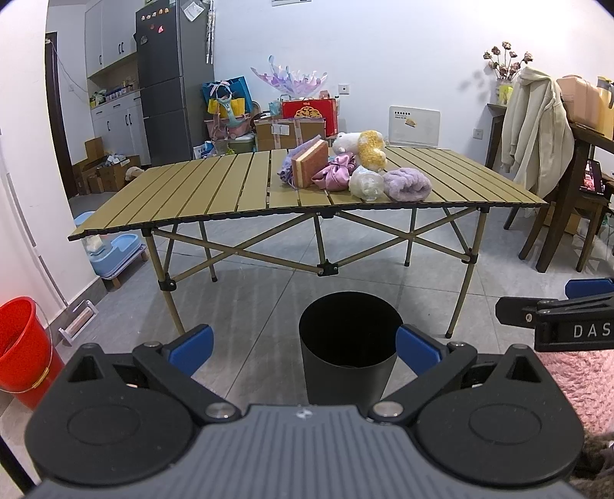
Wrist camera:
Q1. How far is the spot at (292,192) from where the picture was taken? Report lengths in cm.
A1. about 59cm

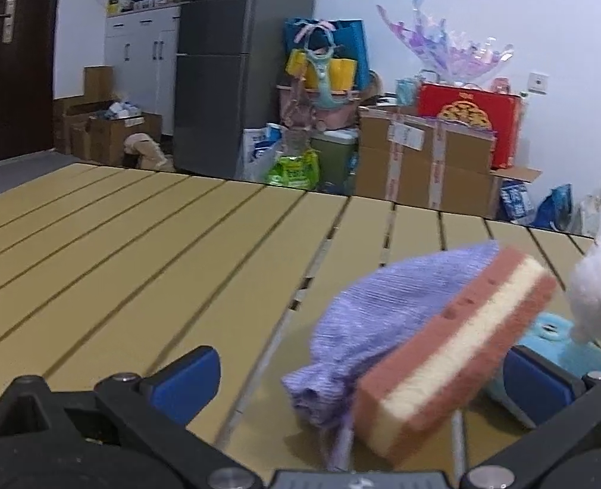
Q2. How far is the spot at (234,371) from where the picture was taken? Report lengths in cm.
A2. about 26cm

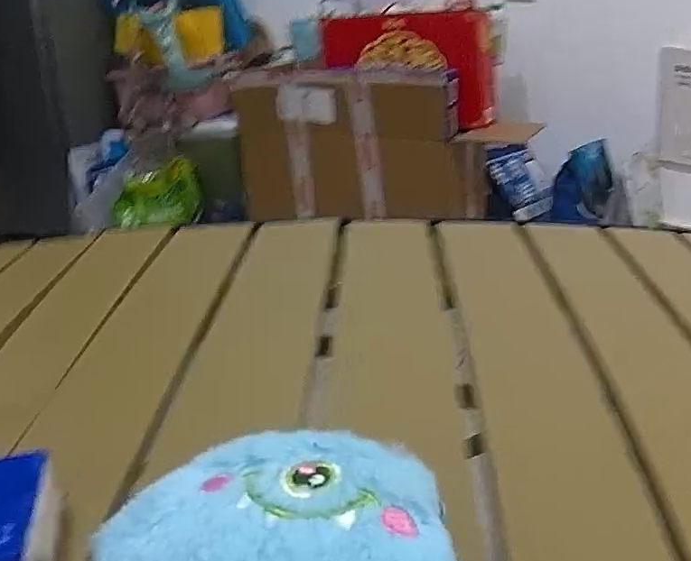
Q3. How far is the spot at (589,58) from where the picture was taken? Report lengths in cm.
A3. about 172cm

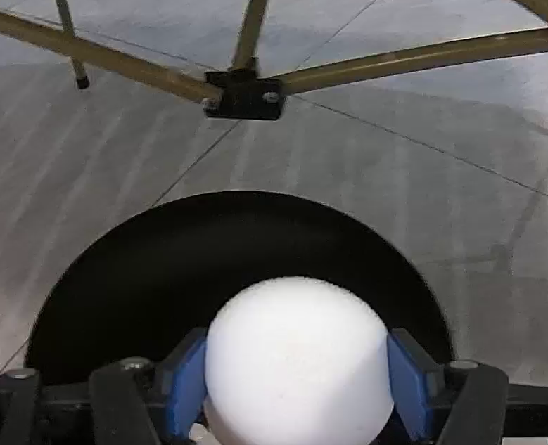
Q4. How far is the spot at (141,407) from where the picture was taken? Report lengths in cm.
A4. about 8cm

